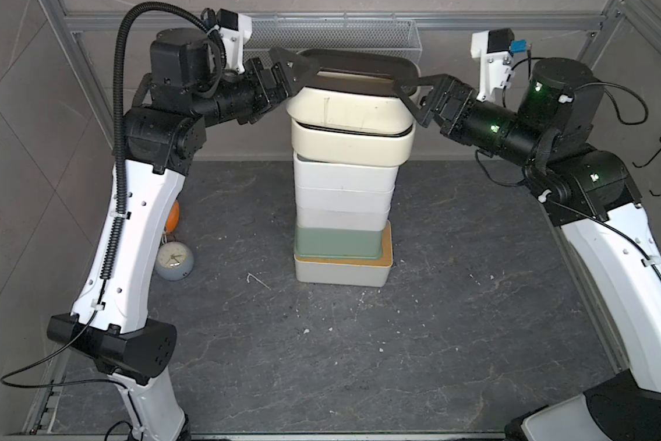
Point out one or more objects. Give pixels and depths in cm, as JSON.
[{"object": "front bamboo lid tissue box", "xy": [311, 200], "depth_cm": 78.1}, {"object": "small bamboo lid tissue box", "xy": [322, 218], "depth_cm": 82.7}, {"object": "green tissue box", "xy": [310, 242], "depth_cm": 88.5}, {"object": "large bamboo lid tissue box", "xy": [351, 272], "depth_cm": 93.2}]
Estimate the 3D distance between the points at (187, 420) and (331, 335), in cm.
33.7
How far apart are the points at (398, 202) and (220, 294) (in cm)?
51.4
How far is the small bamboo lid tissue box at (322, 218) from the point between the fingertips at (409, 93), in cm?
31.4
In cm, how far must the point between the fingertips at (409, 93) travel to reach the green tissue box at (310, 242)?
39.6
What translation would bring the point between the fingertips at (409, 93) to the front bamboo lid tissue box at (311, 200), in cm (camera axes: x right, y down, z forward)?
-13.9, 15.5, 17.5
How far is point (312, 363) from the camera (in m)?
0.868
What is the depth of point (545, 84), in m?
0.438
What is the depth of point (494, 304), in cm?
95.0
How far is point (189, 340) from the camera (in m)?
0.899
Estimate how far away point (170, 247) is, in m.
0.995
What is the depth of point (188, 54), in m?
0.473
